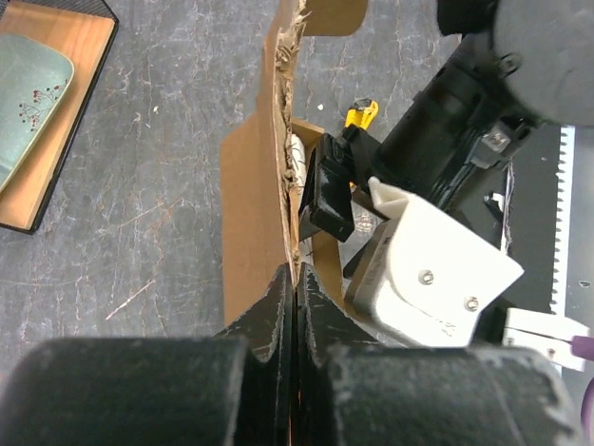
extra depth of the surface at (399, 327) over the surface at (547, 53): 0.028 meters
